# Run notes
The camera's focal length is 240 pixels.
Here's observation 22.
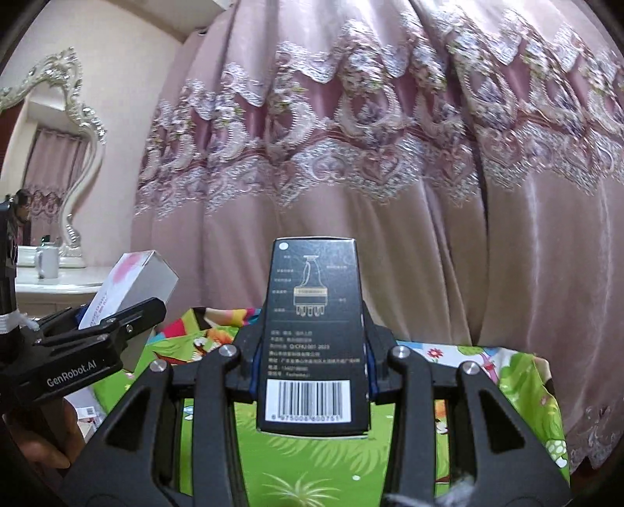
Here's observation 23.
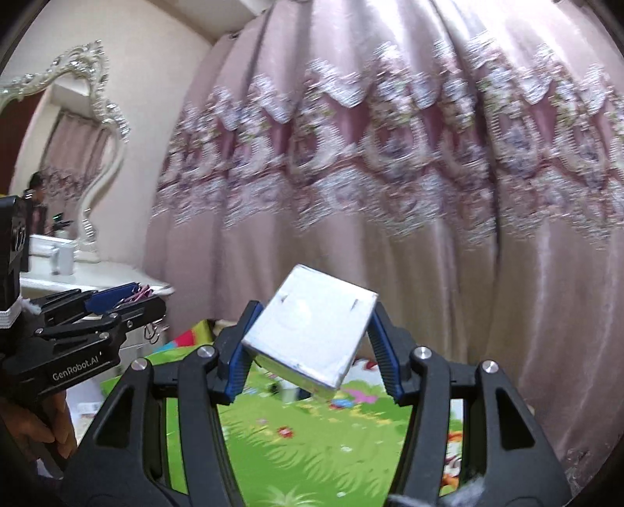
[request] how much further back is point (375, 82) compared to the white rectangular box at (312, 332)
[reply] about 52.1 cm
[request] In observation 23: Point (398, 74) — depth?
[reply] about 56.8 cm
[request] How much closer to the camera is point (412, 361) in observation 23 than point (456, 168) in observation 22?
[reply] 42.4 cm
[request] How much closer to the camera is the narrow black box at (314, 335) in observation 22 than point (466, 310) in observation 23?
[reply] 45.1 cm
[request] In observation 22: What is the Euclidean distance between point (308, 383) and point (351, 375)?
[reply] about 1.5 cm
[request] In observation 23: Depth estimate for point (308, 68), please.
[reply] about 69.7 cm
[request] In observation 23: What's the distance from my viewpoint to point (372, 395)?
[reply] about 56.3 cm
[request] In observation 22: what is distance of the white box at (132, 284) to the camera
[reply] about 12.6 cm
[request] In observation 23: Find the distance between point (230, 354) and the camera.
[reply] about 7.5 cm
